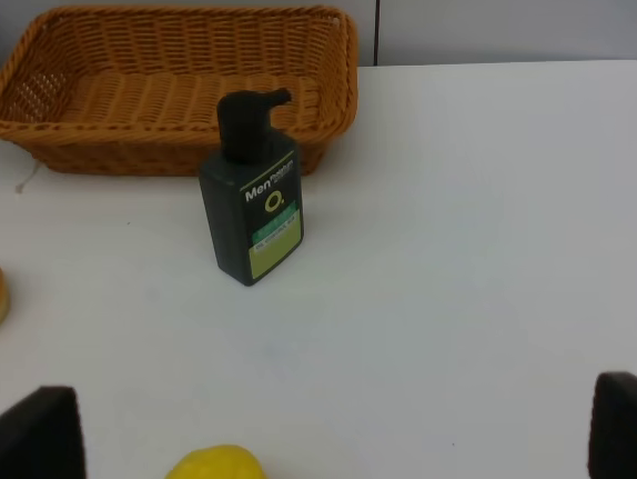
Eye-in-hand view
- Tell me the distance from the camera to the spot at pixel (467, 238).
- 20.3 inches
- Depth to the spot at pixel (139, 226), please.
- 21.3 inches
- Quick one: the spot at pixel (124, 349) or the spot at pixel (30, 205), which is farther out from the camera?
- The spot at pixel (30, 205)
- Let me know the depth of the spot at pixel (518, 175).
- 21.9 inches
- How far does the camera sit from the spot at pixel (180, 429)?
- 16.7 inches
- Depth of the spot at pixel (362, 270) from the viewer?
- 19.7 inches
- What is the Euclidean distance between the spot at pixel (518, 175) and the spot at pixel (30, 205)?
- 16.1 inches
